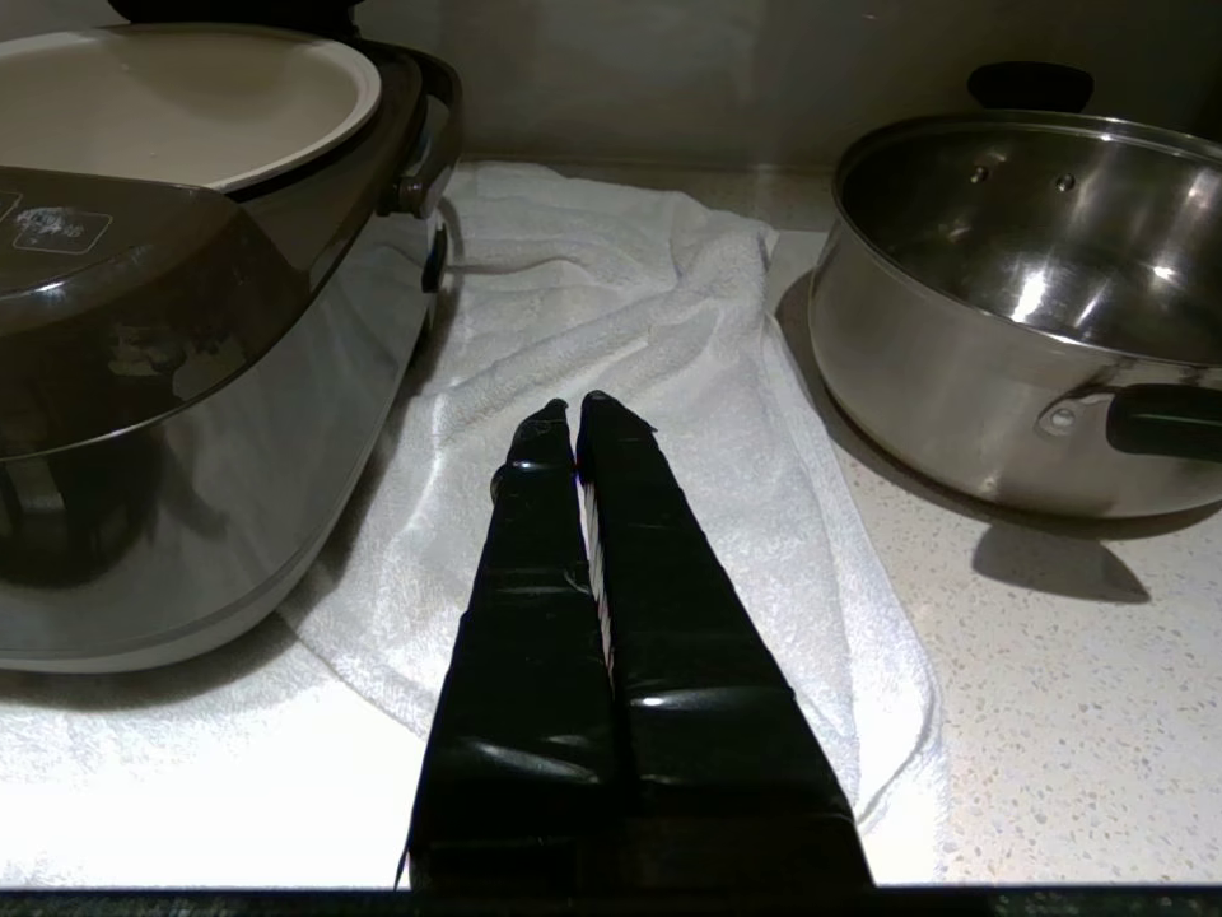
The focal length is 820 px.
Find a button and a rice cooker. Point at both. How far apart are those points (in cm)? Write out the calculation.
Button: pixel (60, 231), depth ≈ 21.9 cm
Rice cooker: pixel (54, 364), depth ≈ 21.2 cm
Difference in the image plane ≈ 3.7 cm
Depth difference = 21.9 - 21.2 = 0.7 cm
Distance = sqrt(difference in the image plane^2 + depth difference^2) = sqrt(3.7^2 + 0.7^2) = 3.8 cm
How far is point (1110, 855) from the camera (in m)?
0.31
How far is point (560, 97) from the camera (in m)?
0.60
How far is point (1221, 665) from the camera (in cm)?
36.5
